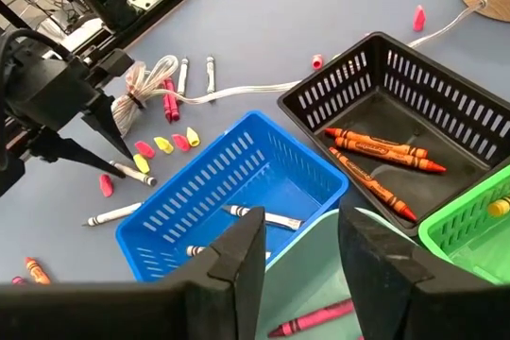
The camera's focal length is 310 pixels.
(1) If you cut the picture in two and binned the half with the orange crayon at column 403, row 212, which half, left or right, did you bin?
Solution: right
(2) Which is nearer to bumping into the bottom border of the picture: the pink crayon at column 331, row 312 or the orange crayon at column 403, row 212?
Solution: the pink crayon
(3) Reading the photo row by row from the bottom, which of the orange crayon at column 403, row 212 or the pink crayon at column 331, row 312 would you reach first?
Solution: the pink crayon
